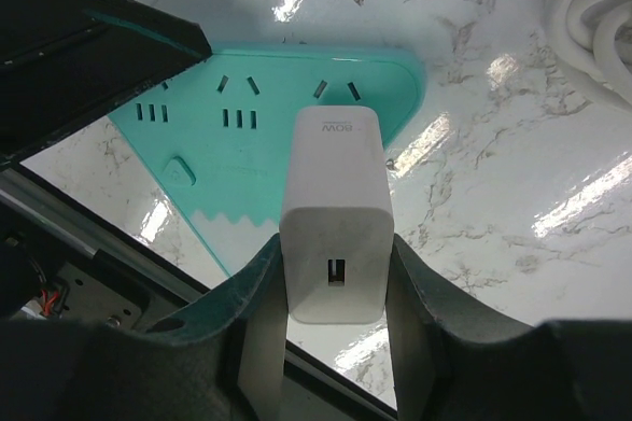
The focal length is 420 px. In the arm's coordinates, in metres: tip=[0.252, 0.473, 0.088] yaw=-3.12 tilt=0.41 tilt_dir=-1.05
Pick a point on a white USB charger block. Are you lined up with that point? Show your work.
White USB charger block: at (336, 222)
Going straight down, the gripper lands at: (337, 241)
Gap right in the image ≈ 0.005 m
Gap up in the image ≈ 0.024 m
Image right, in the arm's axes = (cos(yaw), sin(yaw)) = (cos(-3.12), sin(-3.12)) = (-1.000, -0.022)
Image up, in the arm's axes = (-sin(yaw), cos(yaw)) = (0.022, -1.000)
Move = gap right · image right + gap up · image up = 0.005 · (-1.000, -0.022) + 0.024 · (0.022, -1.000) = (-0.004, -0.024) m
New position = tip + move = (0.252, 0.473) + (-0.004, -0.024) = (0.248, 0.449) m
Length of the move = √((-0.004)² + (-0.024)²) = 0.024 m
Lined up (within 0.02 m)? 0.024 ≥ 0.02, so no
